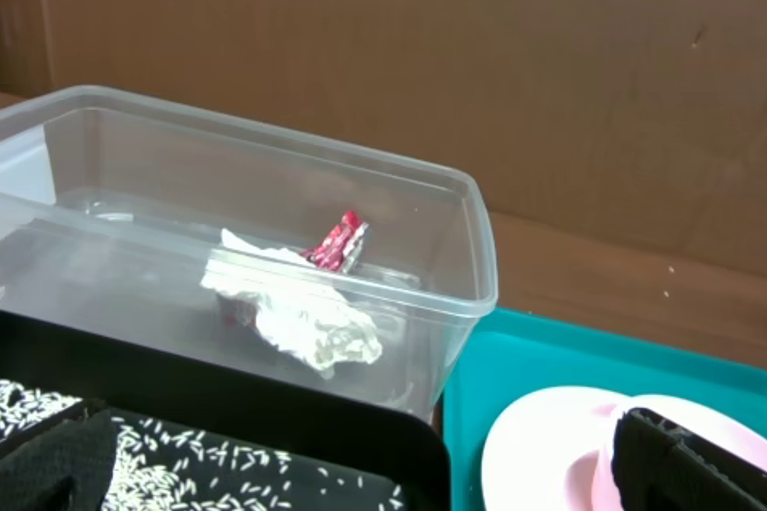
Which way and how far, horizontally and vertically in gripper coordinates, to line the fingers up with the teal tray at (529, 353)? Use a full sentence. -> Aligning the claw with the teal tray at (529, 353) in the gripper's frame takes 4.8 inches to the right and 7.0 inches down.
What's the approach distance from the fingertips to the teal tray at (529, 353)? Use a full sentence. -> Along the tool axis, the teal tray sits beyond the tool tip by 9.9 inches.
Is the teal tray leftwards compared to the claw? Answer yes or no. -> No
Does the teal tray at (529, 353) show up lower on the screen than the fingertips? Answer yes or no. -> No.
